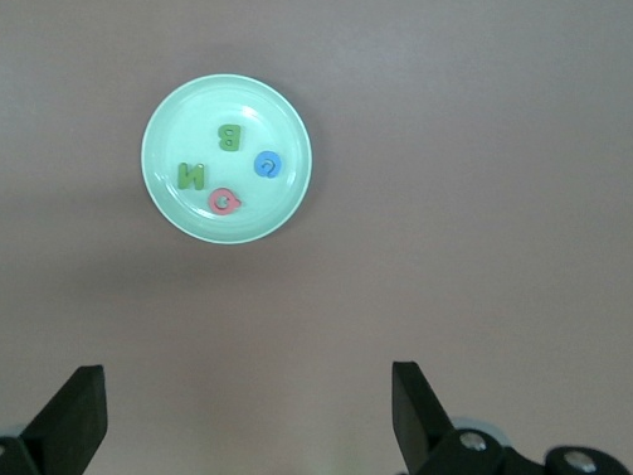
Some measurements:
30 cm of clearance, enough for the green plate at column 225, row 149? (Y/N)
Y
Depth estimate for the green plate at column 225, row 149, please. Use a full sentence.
The estimated depth of the green plate at column 225, row 149 from the camera is 58.6 cm.
